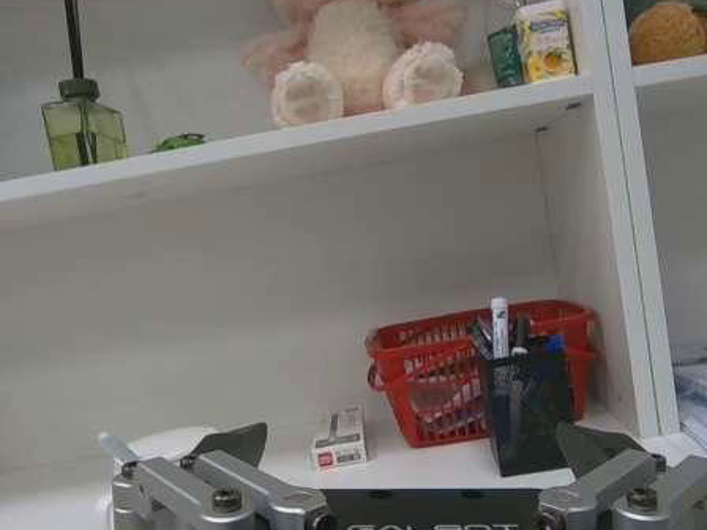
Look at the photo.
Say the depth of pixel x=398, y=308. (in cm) About 81.2 cm.
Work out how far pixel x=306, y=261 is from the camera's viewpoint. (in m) About 0.818 m.
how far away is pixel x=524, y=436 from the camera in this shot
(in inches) About 21.4 in.
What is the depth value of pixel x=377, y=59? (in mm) About 659 mm.
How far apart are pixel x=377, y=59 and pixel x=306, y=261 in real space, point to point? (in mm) About 277 mm.
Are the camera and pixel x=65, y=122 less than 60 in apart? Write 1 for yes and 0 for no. 1
